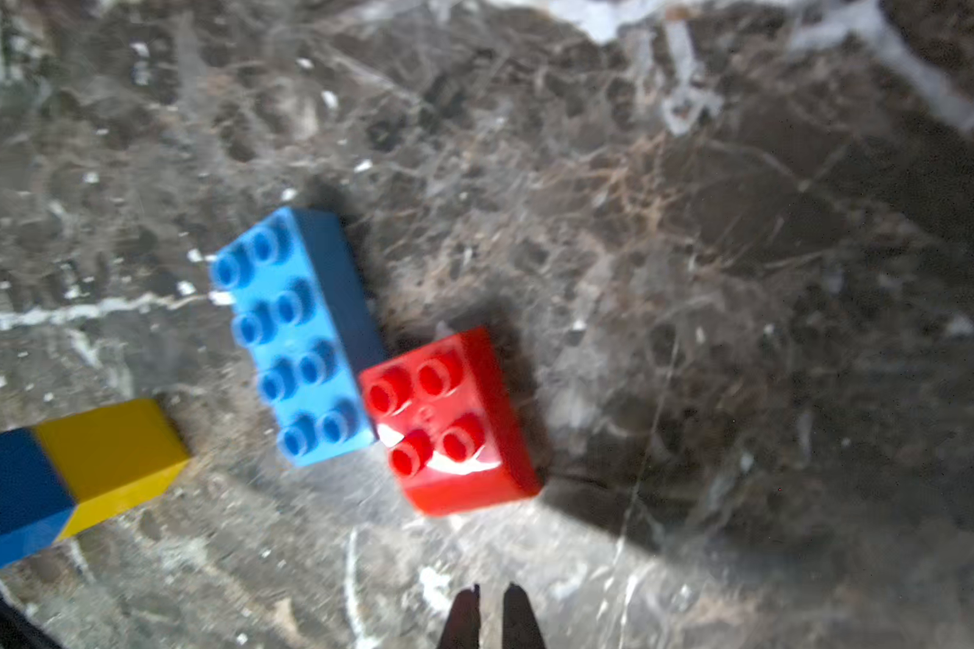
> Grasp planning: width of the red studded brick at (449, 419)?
3.5 cm
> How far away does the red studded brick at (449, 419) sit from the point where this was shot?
10.4 cm
